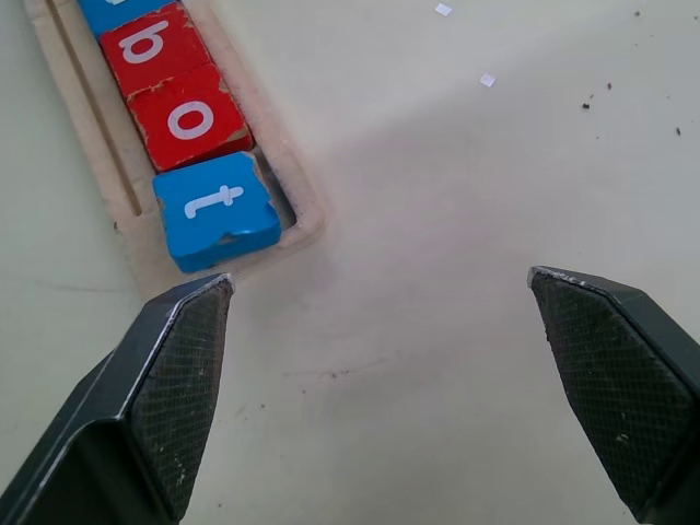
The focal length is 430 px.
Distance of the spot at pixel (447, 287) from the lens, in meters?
0.126 m
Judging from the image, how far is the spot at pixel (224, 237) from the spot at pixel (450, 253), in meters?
0.066 m
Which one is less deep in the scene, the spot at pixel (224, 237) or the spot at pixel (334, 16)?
the spot at pixel (224, 237)
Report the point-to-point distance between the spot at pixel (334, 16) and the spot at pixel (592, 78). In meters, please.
0.094 m
